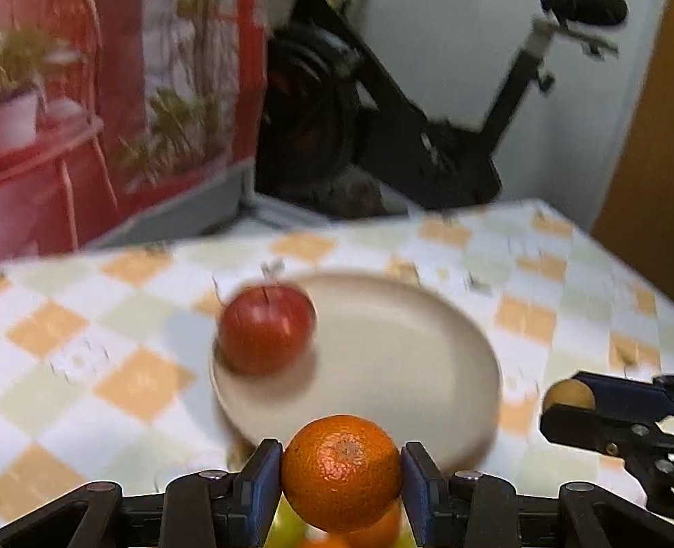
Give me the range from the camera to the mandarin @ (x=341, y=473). The camera is 5.2 inches from the mandarin @ (x=341, y=473).
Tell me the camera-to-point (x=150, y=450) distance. Roughly 11.0 inches from the viewpoint.
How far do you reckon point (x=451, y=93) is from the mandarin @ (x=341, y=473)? It comes to 57.1 inches.
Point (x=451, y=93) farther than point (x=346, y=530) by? About 50.4 inches further away.
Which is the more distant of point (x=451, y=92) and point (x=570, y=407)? Point (x=451, y=92) is the more distant one.
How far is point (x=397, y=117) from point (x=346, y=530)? That's roughly 48.1 inches.
